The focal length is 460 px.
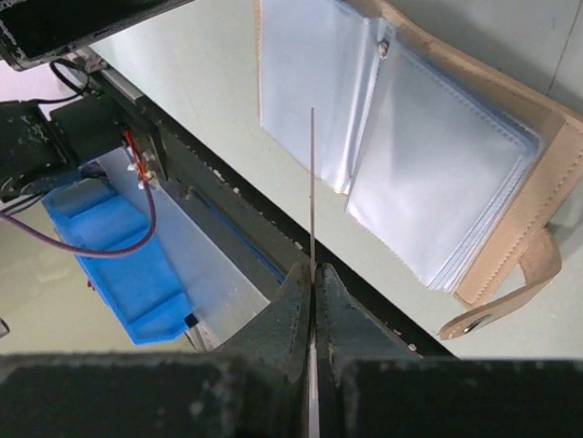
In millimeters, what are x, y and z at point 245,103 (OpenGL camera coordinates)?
(-27, 70, -281)

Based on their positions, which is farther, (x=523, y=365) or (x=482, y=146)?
(x=482, y=146)

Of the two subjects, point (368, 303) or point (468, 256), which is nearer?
point (468, 256)

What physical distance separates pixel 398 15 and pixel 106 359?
153 mm

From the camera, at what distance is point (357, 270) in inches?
10.82

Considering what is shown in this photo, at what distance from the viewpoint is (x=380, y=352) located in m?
0.077

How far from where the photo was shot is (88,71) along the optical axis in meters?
0.525

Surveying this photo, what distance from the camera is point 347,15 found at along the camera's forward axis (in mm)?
167

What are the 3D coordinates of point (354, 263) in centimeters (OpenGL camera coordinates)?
(3.7, -2.7, -27.4)

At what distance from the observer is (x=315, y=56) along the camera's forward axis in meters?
0.192

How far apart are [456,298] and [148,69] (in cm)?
31.3

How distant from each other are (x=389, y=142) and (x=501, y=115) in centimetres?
5.0

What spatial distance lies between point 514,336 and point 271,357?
0.153 m

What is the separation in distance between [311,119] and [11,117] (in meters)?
0.370

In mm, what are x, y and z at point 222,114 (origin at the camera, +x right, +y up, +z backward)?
(-46, 71, -317)

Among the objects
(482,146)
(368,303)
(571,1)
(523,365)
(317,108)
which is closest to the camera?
(523,365)

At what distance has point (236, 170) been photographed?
1.153ft

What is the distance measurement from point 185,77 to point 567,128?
26.8cm

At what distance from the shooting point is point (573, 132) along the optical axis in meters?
0.125

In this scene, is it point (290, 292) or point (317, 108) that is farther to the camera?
point (317, 108)

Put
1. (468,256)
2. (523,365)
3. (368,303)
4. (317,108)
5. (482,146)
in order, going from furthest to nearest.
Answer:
1. (368,303)
2. (317,108)
3. (468,256)
4. (482,146)
5. (523,365)

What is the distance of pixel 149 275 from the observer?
769 millimetres

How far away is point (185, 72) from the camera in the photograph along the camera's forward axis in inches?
13.01
